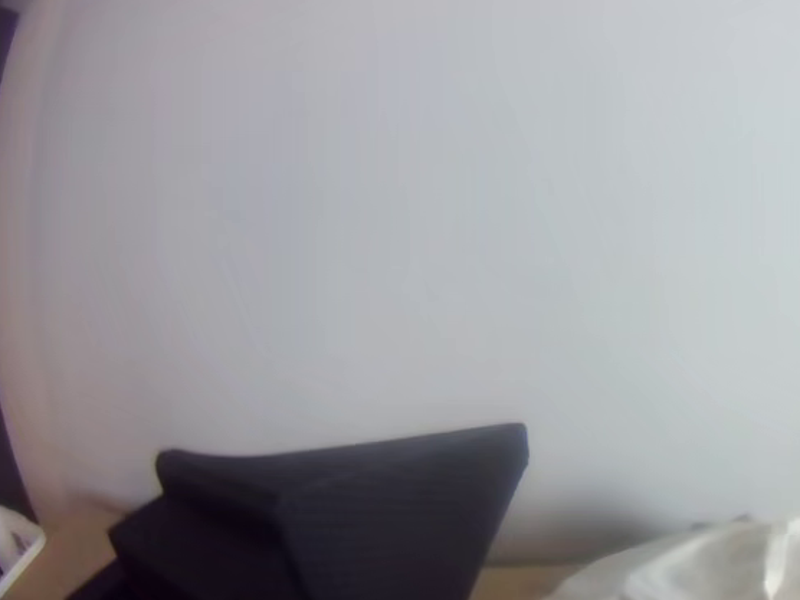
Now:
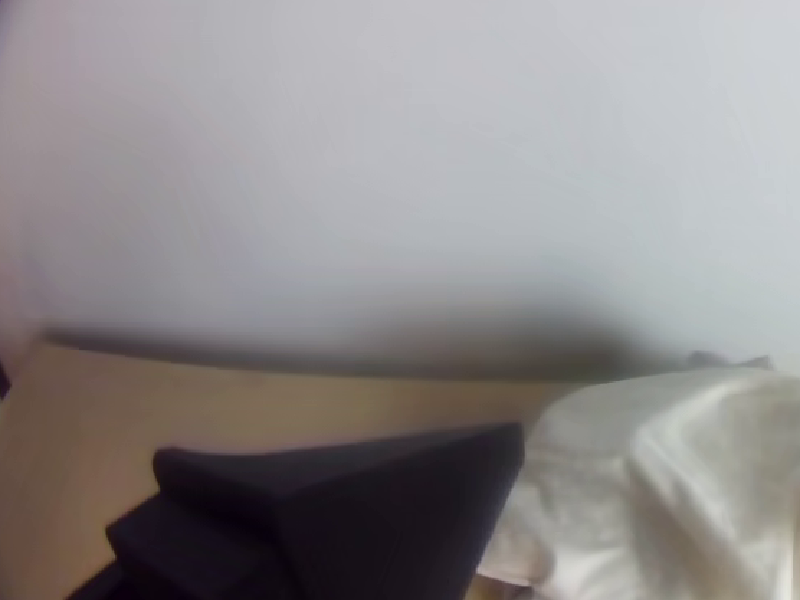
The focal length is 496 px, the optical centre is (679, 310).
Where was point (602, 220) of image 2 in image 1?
[597, 423]
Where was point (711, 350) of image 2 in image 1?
[710, 520]
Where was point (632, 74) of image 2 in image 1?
[600, 297]
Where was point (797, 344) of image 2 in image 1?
[795, 501]
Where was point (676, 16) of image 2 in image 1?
[627, 242]
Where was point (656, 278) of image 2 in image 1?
[653, 465]
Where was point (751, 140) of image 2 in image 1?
[710, 334]
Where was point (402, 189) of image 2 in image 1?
[425, 409]
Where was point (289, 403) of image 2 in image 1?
hidden
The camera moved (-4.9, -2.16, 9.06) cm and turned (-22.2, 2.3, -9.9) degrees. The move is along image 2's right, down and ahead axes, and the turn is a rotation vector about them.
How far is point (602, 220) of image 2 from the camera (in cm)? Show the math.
In image 1: (597, 423)
Lens distortion: small
Without the rotation = (597, 423) rotated by (22.2, -2.3, 9.9) degrees = (575, 212)
Shift in x = 575 - 602 = -27 px
Pixels from centre = 575 - 679 = -104 px
Depth = (focal length * move right - pixels from centre * move ahead) / shift = (496 * (-4.9) - (-104) * 9.06) / (-27) = (-2430.4 - (-942.24)) / (-27) = -1488.16 / (-27) = 55.1 cm
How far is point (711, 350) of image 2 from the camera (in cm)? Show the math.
In image 1: (710, 520)
Lens distortion: too large to triangulate
Depth by eye ≈ 68.3 cm
